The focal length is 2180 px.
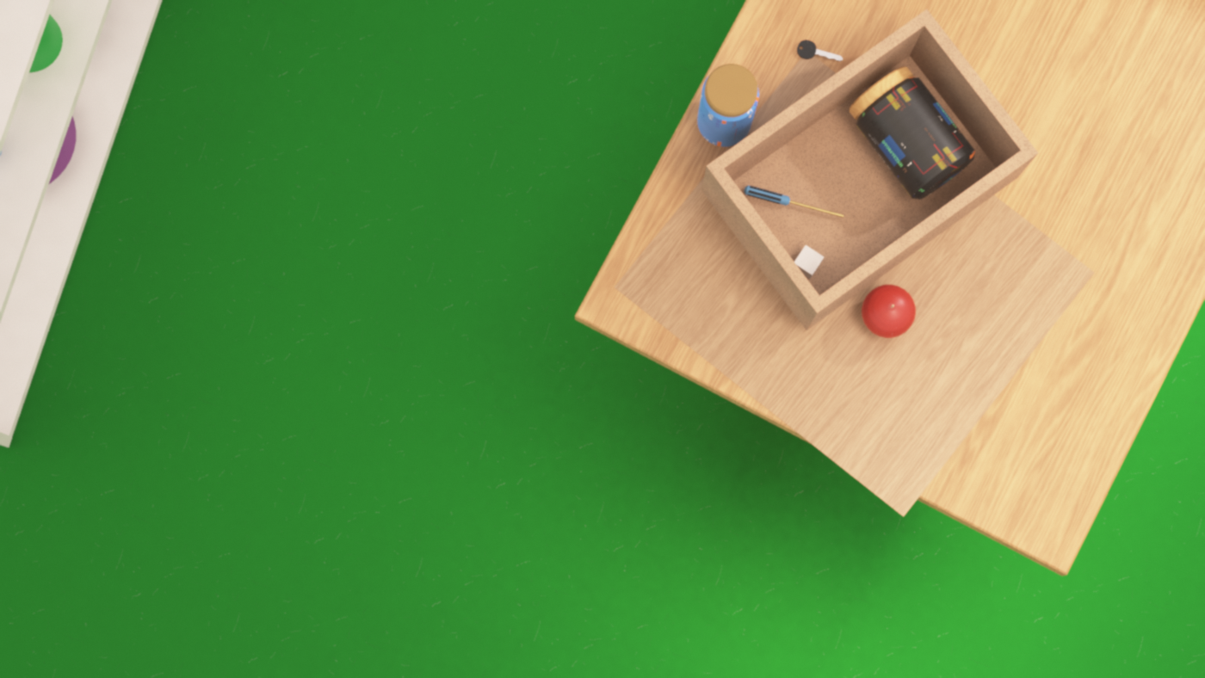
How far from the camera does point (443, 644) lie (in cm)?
318.6

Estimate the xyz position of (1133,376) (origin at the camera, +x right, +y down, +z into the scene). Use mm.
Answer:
(597, 42, 2450)

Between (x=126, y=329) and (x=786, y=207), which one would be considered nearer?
(x=786, y=207)

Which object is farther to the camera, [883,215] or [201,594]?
[201,594]

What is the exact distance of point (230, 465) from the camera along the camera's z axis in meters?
3.226

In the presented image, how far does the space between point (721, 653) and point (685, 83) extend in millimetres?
859

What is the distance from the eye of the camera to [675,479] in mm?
3223

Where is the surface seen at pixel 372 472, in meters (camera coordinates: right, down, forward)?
(-0.340, 0.198, 3.225)

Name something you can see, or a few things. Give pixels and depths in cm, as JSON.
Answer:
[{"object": "jar", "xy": [911, 132], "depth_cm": 240.0}, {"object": "key", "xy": [813, 51], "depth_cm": 250.3}]

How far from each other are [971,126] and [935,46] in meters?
0.115

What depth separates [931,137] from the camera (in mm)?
2398

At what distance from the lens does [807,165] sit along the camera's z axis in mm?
2483

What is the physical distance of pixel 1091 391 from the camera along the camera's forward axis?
244.7cm

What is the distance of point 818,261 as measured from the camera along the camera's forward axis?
8.007 ft

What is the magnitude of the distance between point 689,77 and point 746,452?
578 mm

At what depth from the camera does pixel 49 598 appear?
319.6 cm

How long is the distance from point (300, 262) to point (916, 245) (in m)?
1.183
